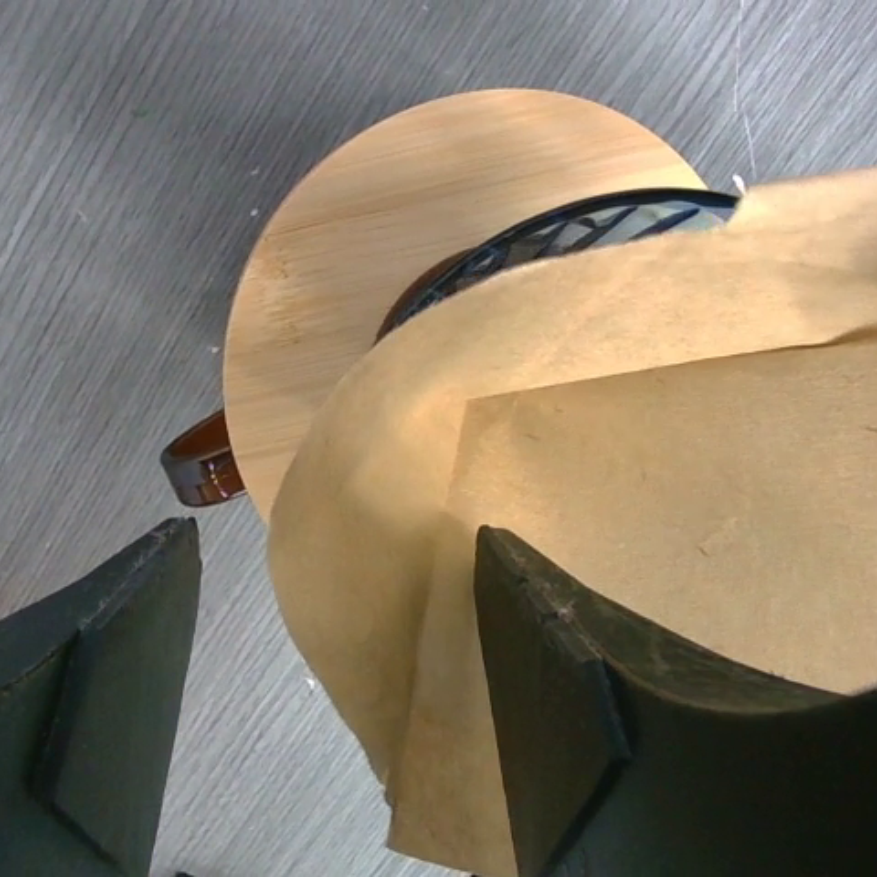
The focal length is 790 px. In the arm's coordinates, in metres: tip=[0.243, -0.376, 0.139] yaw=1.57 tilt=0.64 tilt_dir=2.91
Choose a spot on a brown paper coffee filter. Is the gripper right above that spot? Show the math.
Brown paper coffee filter: at (673, 402)
Where the gripper would land: (333, 537)
Error right in the image ≈ 0.055 m
Error up in the image ≈ 0.029 m
Image right, in the arm's axes = (cos(yaw), sin(yaw)) = (cos(1.57), sin(1.57)) = (0.001, 1.000)
Image up, in the arm's axes = (-sin(yaw), cos(yaw)) = (-1.000, 0.001)
Move = error right × image right + error up × image up = 0.055 × (0.001, 1.000) + 0.029 × (-1.000, 0.001) = (-0.029, 0.055) m
Target = tip + move = (0.243, -0.376) + (-0.029, 0.055) = (0.214, -0.321) m
Length of the move = √((-0.029)² + 0.055²) = 0.062 m
Lined up (within 0.02 m)? 0.062 ≥ 0.02, so no
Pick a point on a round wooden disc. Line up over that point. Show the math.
Round wooden disc: at (479, 159)
Where the gripper would land: (333, 537)
Error right in the image ≈ 0.033 m
Error up in the image ≈ 0.070 m
Image right, in the arm's axes = (cos(yaw), sin(yaw)) = (cos(1.57), sin(1.57)) = (0.001, 1.000)
Image up, in the arm's axes = (-sin(yaw), cos(yaw)) = (-1.000, 0.001)
Move = error right × image right + error up × image up = 0.033 × (0.001, 1.000) + 0.070 × (-1.000, 0.001) = (-0.070, 0.033) m
Target = tip + move = (0.243, -0.376) + (-0.070, 0.033) = (0.173, -0.343) m
Length of the move = √((-0.070)² + 0.033²) = 0.077 m
Lined up to begin with (within 0.02 m)? 0.077 ≥ 0.02, so no
